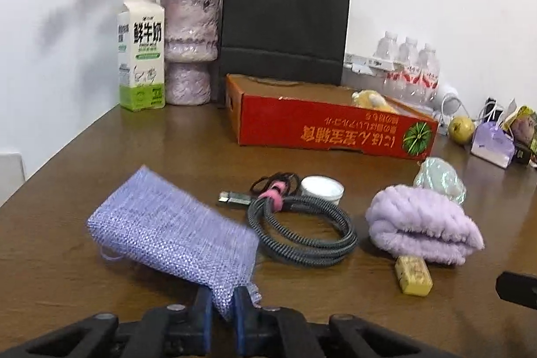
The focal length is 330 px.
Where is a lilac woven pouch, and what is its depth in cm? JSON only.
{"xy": [172, 231], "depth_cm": 17.8}
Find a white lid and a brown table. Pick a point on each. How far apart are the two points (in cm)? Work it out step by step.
White lid: pixel (322, 187), depth ≈ 30.9 cm
Brown table: pixel (49, 254), depth ≈ 22.3 cm
Offset in the image plane ≈ 23.4 cm
Depth offset = 30.9 − 22.3 = 8.6 cm
Distance = √(offset in the image plane² + depth offset²) = √(23.4² + 8.6²) = 24.9 cm
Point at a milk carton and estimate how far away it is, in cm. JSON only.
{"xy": [141, 54], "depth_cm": 56.5}
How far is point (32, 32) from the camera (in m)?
0.658
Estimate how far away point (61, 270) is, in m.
0.210
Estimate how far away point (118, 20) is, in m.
0.556
